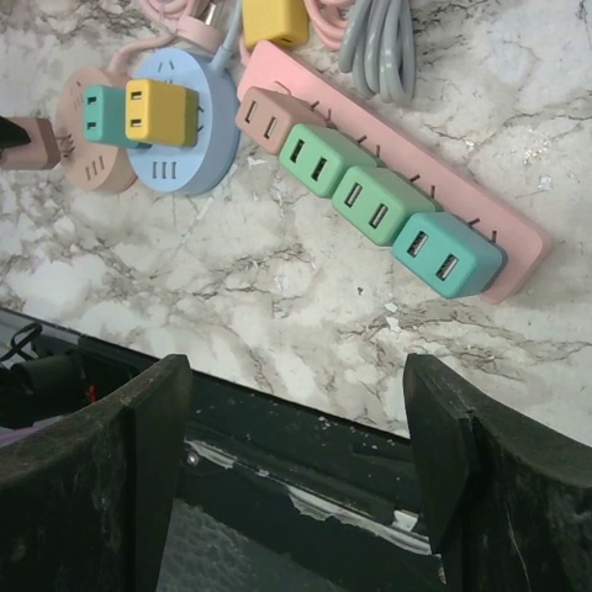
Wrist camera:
To guide a person at the camera from the round blue socket at (x=197, y=163) to the peach round socket at (x=95, y=163), do I say go right or left? Answer in JSON.

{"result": "left"}

Scanning the photo from left to right, which object comes up first: the round blue socket at (x=197, y=163) or the peach round socket at (x=95, y=163)? Answer in JSON.

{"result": "the peach round socket"}

Which of the two gets the larger horizontal pixel coordinate, the yellow plug at (x=160, y=104) or the long pink power strip at (x=278, y=73)? Answer in JSON.

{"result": "the long pink power strip"}

Would someone who claims the yellow plug at (x=160, y=104) lies left of the image centre be mistaken? Answer in JSON.

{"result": "no"}

